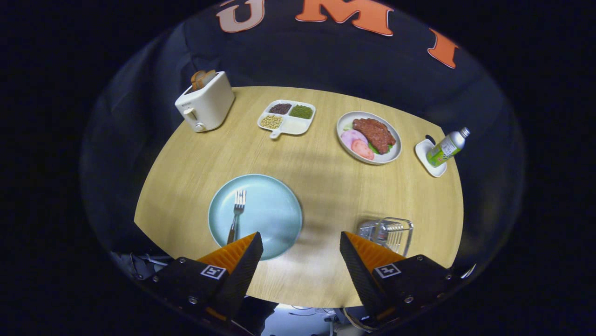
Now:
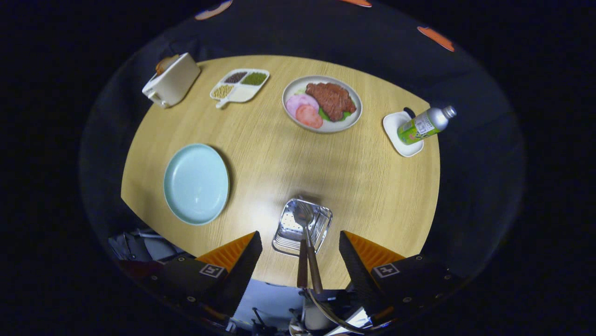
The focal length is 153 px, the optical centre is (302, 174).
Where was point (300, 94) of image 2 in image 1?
[349, 129]
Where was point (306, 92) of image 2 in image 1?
[354, 128]
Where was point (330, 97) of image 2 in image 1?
[376, 132]
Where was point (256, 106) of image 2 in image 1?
[310, 139]
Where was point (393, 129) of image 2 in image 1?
[423, 155]
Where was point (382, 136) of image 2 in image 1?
[416, 162]
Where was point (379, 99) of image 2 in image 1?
[406, 130]
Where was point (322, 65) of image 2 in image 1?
[355, 100]
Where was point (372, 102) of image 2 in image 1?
[403, 134]
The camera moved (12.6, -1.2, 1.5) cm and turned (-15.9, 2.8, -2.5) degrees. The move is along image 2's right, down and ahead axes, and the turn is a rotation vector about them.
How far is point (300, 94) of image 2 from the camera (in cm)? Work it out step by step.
Same point in image 1: (349, 129)
Lens distortion: too large to triangulate
Depth ≈ 33.0 cm
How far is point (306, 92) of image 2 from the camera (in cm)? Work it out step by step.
Same point in image 1: (354, 128)
Lens distortion: too large to triangulate
Depth ≈ 32.8 cm
